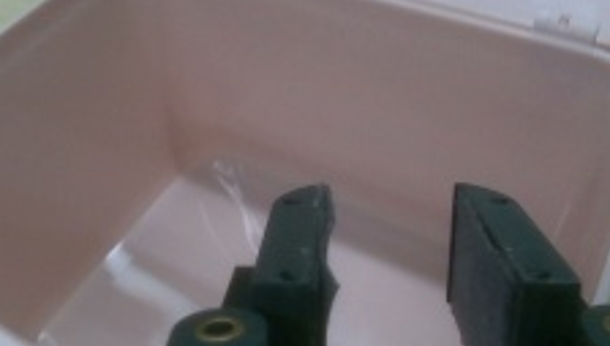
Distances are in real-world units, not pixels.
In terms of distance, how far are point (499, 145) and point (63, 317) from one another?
21.5 cm

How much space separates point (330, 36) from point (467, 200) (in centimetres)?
15.2

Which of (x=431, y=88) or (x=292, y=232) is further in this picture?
(x=431, y=88)

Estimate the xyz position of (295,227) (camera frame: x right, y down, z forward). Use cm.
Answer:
(-0.1, 0.8, 8.8)

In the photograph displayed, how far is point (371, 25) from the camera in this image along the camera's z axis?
0.724ft

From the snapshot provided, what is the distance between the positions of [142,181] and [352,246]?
11.4cm

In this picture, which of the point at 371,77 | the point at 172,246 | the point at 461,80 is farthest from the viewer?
the point at 172,246

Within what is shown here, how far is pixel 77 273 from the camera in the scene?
291 mm

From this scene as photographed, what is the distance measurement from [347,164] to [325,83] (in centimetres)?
5.1

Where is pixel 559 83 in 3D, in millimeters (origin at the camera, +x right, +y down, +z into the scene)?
(85, -30, 194)

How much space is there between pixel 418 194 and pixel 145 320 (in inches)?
5.57

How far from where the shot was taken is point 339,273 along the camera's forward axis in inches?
11.25

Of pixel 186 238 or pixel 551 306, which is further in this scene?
pixel 186 238

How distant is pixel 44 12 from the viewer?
0.230m

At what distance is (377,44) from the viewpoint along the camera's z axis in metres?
0.226

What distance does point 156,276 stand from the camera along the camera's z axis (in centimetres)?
29.4

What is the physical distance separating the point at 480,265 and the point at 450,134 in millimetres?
161

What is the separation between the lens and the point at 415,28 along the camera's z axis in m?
0.211

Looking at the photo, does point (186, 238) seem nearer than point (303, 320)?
No

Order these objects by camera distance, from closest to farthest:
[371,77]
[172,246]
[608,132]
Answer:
[608,132] < [371,77] < [172,246]

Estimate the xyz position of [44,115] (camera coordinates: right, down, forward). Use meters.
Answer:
(-0.105, -0.023, 0.245)

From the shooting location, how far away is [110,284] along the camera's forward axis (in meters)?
0.295

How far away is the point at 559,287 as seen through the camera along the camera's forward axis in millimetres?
70
